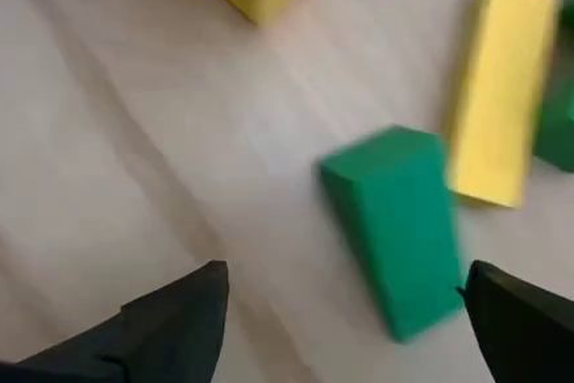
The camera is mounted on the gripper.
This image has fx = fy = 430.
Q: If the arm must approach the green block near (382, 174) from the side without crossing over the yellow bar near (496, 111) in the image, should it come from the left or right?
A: left
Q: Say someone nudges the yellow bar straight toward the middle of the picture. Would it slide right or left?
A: left
